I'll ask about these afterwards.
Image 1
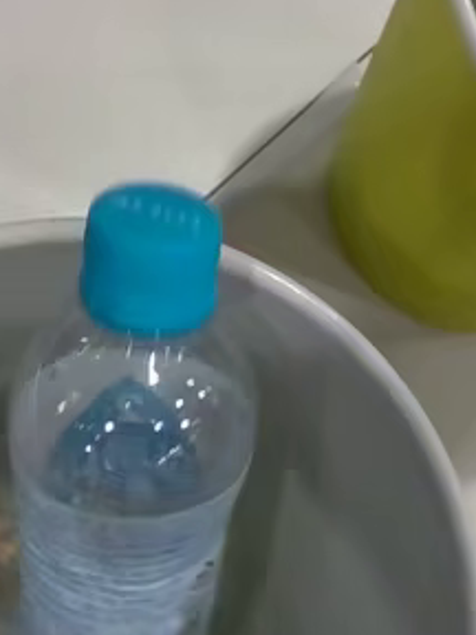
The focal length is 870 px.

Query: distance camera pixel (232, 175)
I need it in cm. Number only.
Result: 47.6
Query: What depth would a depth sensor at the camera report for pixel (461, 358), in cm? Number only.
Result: 47.7
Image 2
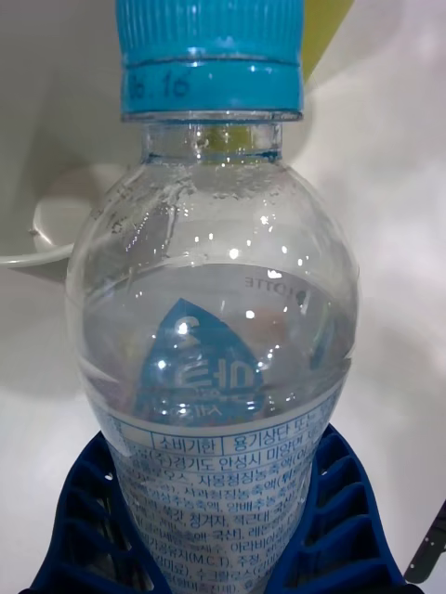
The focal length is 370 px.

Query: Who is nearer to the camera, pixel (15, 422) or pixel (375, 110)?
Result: pixel (15, 422)
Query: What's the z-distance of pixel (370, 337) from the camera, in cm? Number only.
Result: 43.4
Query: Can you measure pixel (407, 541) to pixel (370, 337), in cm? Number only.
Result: 22.9
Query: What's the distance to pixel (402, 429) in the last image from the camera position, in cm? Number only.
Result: 42.1
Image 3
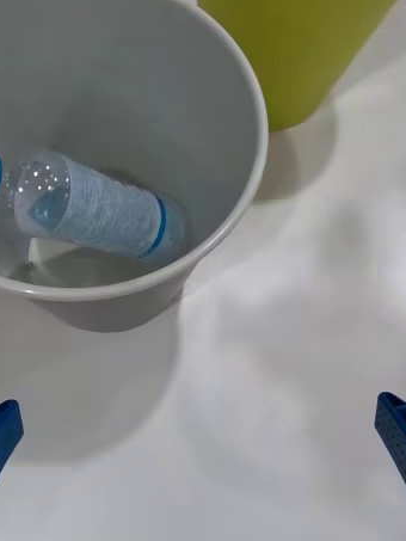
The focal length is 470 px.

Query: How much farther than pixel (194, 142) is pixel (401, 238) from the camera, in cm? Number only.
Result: 14.7
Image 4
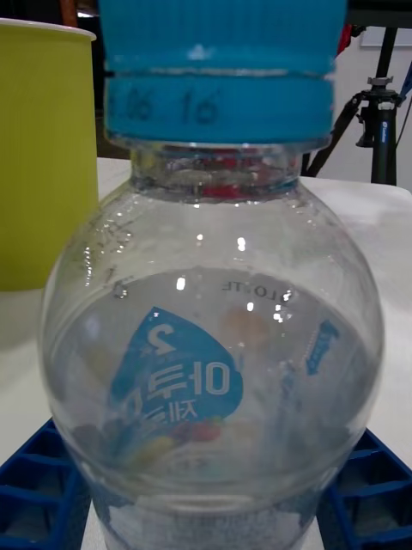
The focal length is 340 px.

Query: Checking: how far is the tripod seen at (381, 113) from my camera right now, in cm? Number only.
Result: 96.1
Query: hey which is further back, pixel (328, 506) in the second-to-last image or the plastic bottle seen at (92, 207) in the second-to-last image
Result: pixel (328, 506) in the second-to-last image
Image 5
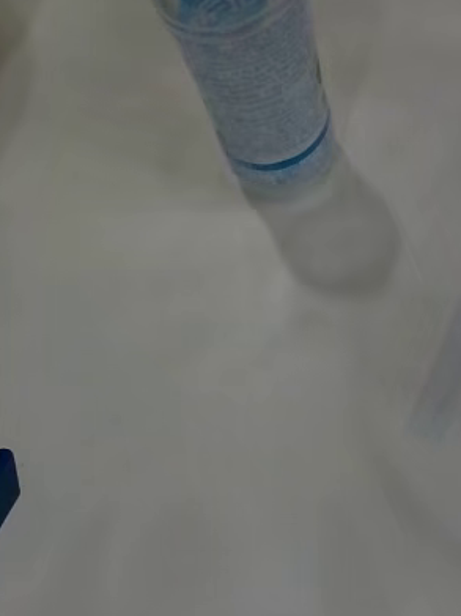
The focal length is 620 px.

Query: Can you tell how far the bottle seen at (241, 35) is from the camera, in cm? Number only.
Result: 23.6
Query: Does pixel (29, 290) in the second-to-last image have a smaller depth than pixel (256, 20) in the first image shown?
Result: Yes.
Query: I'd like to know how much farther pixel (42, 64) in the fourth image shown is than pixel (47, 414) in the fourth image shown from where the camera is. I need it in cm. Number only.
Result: 3.5
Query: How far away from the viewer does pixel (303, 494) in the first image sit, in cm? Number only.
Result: 30.4
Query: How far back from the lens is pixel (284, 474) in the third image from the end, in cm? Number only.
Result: 41.9
